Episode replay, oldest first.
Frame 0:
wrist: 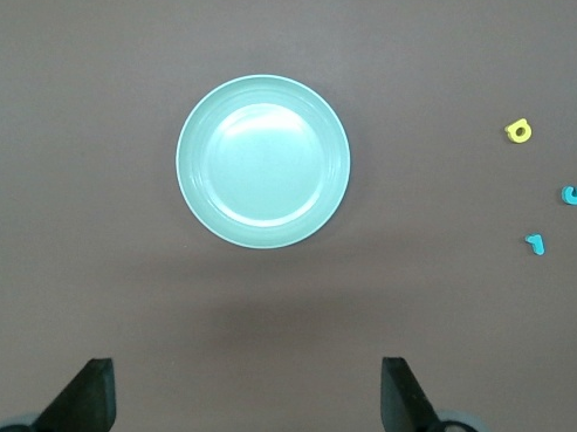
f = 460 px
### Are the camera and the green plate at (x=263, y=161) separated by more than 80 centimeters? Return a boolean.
false

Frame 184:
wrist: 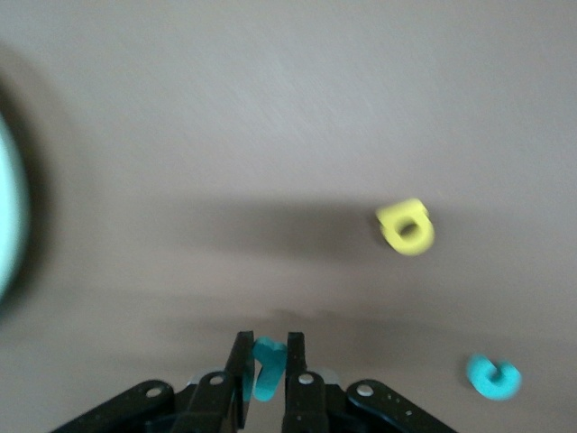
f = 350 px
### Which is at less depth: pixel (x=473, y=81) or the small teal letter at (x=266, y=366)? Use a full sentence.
For pixel (x=473, y=81) versus the small teal letter at (x=266, y=366), closer to the camera is the small teal letter at (x=266, y=366).

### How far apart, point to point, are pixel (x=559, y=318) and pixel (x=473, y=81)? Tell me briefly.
Straight-line distance, pixel (x=559, y=318) to pixel (x=473, y=81): 14.0 centimeters.

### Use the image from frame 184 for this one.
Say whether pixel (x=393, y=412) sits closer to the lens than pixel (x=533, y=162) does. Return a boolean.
true

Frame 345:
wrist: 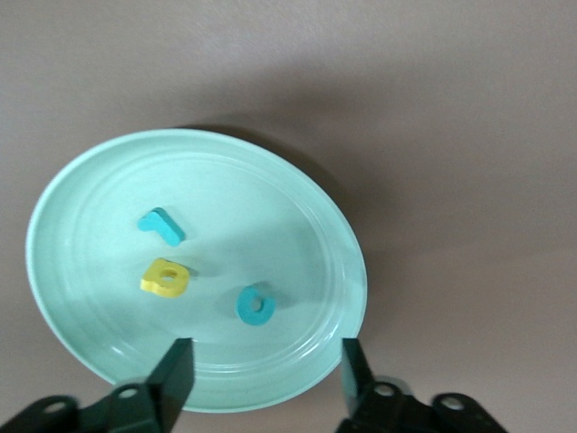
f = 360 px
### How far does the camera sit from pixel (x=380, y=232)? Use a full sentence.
The distance between the camera and pixel (x=380, y=232) comes out to 21.5 centimeters.

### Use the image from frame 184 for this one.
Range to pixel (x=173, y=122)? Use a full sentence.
The camera sees pixel (x=173, y=122) at a depth of 19.1 centimeters.

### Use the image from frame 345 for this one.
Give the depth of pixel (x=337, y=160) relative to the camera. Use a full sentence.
The camera is separated from pixel (x=337, y=160) by 19.8 centimeters.

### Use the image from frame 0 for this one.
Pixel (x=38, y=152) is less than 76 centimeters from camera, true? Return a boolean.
true

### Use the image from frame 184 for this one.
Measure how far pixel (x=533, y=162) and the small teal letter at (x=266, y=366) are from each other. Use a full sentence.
Pixel (x=533, y=162) and the small teal letter at (x=266, y=366) sit about 16.9 centimeters from each other.

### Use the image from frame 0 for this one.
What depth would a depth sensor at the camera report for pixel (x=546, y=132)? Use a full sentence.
The distance between the camera and pixel (x=546, y=132) comes out to 53.7 centimeters.

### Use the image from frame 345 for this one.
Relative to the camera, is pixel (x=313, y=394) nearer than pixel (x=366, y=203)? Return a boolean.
false

